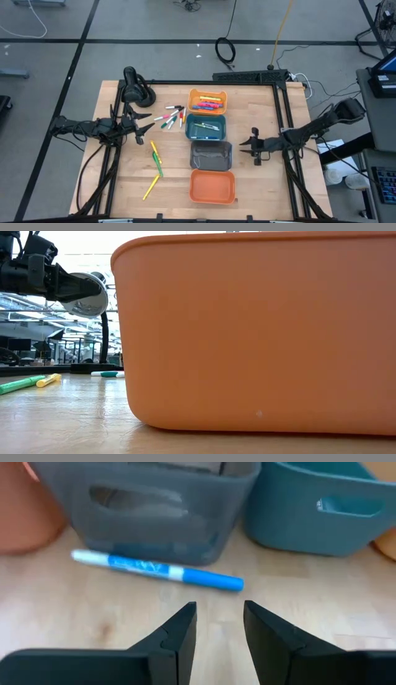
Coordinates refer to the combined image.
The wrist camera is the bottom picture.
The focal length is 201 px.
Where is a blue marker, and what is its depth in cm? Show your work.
Location: (158, 568)
Endpoints: (70, 554), (244, 585)
Size in the image = √((244 - 70)² + (585 - 554)²) = 177 px
Real size ≈ 15.0 cm
Distance from the camera = focal length × real size / size in the image = 201 × 15.0 / 177 = 17.0 cm
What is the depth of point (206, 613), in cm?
15.7
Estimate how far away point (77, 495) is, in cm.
13.1
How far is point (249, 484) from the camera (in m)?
0.124
